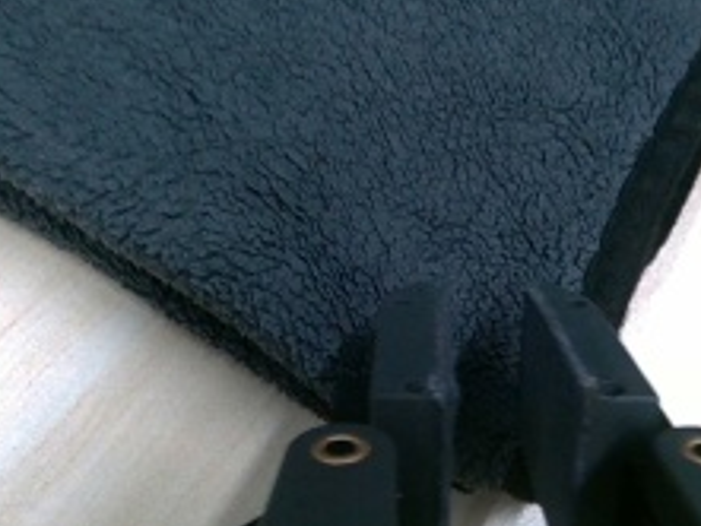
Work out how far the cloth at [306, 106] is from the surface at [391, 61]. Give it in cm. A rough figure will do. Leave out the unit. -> 2
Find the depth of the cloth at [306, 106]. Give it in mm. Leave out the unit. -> 124
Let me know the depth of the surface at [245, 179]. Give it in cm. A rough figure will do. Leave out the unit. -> 11
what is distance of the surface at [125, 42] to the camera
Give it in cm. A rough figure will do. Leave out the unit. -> 13
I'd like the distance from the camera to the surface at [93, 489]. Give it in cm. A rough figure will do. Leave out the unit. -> 11
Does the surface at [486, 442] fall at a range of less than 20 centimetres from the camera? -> Yep
